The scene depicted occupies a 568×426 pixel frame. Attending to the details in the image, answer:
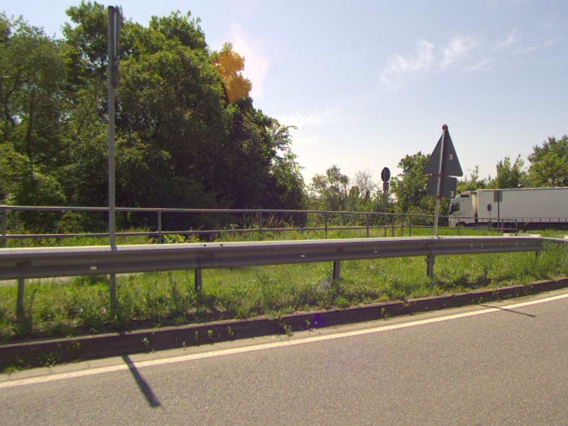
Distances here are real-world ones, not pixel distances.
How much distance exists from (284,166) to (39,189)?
60.6ft

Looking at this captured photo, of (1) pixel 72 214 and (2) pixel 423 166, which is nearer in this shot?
(2) pixel 423 166

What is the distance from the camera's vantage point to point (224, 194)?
25.7 metres

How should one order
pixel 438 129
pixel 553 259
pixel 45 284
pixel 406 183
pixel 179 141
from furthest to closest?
1. pixel 406 183
2. pixel 179 141
3. pixel 553 259
4. pixel 438 129
5. pixel 45 284

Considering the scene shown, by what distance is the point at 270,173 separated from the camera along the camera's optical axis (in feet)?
97.8

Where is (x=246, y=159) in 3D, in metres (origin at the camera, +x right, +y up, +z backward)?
(-2.18, 3.00, -28.96)

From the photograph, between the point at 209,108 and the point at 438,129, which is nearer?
the point at 438,129

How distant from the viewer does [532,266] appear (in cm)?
922

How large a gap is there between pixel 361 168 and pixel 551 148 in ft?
88.7

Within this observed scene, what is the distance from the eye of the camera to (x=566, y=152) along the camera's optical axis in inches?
2086

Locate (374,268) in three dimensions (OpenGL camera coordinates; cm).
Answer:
(156, -91, -842)

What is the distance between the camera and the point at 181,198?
824 inches

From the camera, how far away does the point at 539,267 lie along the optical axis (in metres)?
9.23

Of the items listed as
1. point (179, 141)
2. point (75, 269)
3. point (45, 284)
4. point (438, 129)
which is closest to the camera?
point (75, 269)

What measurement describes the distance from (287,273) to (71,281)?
3.08 meters

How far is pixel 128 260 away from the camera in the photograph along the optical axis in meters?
5.50

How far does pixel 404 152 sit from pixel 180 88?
48.0 m

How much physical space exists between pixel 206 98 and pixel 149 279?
1669cm

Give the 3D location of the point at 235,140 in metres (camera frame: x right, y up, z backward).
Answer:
(-2.65, 3.83, -26.90)

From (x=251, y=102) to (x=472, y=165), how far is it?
37.3m

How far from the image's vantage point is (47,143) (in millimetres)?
19440

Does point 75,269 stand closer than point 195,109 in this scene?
Yes

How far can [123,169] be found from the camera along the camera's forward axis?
18303 millimetres
